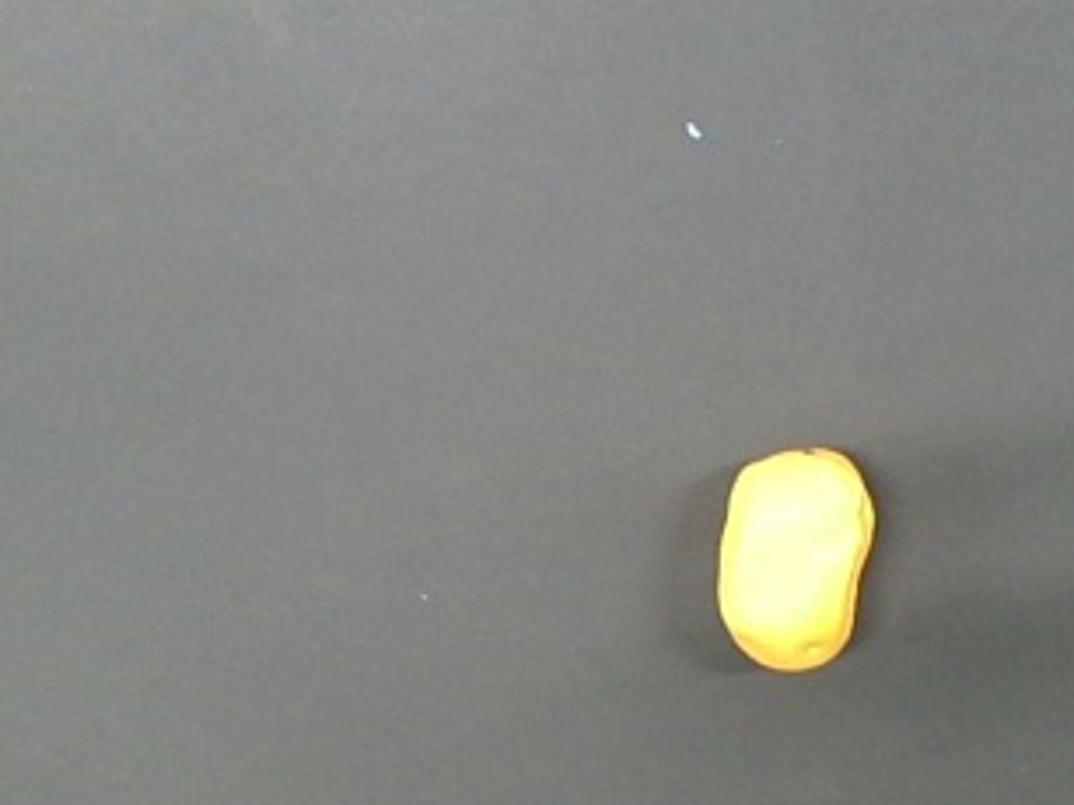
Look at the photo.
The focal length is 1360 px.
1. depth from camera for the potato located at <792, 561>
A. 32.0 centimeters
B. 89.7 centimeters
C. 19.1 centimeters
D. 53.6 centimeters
D. 53.6 centimeters
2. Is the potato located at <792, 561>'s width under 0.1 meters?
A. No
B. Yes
B. Yes
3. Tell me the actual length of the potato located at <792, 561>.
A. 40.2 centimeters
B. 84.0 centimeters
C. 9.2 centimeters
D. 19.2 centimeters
C. 9.2 centimeters
